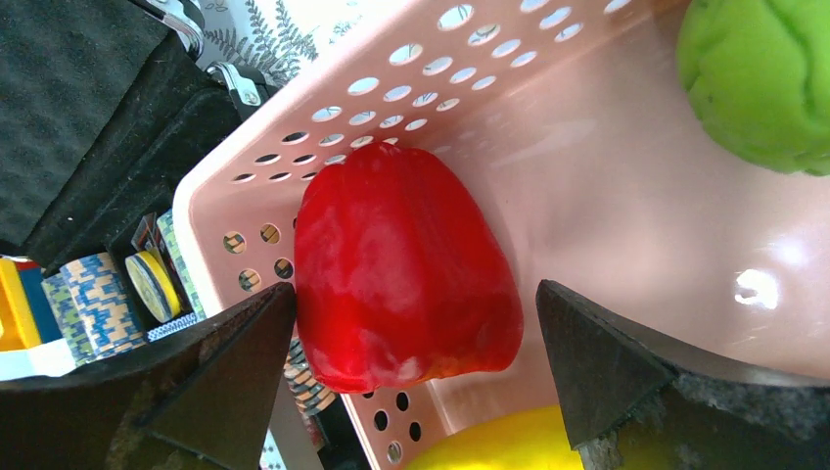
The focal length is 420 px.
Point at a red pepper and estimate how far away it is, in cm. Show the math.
Position in the image: (401, 264)
Opposite edges: (379, 141), (420, 382)
Apparent size = sqrt((420 - 379)^2 + (382 - 141)^2) = 244 px
Actual size ≈ 8.1 cm
Distance = focal length * actual size / apparent size = 420 * 8.1 / 244 = 13.9 cm
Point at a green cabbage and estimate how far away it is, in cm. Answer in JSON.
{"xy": [763, 77], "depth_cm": 8.0}
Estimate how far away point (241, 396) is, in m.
0.105
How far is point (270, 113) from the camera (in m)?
0.114
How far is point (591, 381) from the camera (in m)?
0.105
